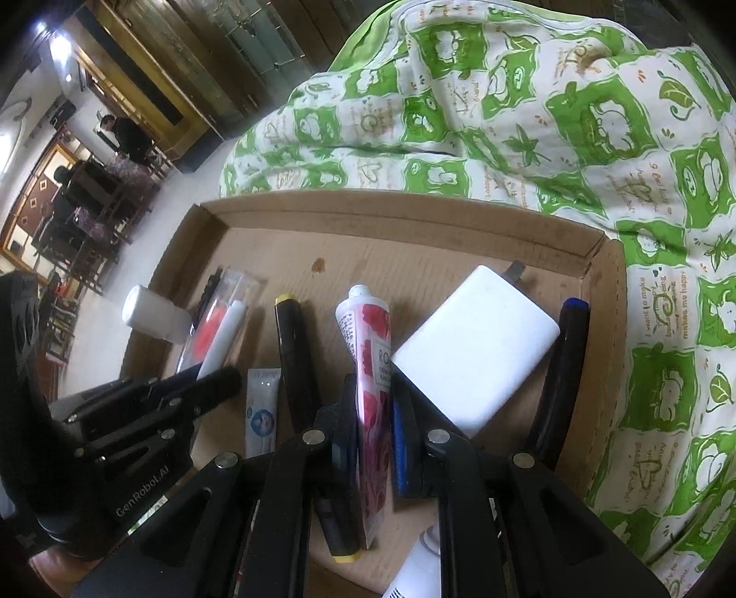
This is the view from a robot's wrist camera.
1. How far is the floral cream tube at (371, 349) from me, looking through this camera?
10.0 cm.
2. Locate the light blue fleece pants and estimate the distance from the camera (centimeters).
I don't see the light blue fleece pants anywhere in the frame.
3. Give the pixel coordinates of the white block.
(473, 349)
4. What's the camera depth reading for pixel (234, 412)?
15.1 cm.
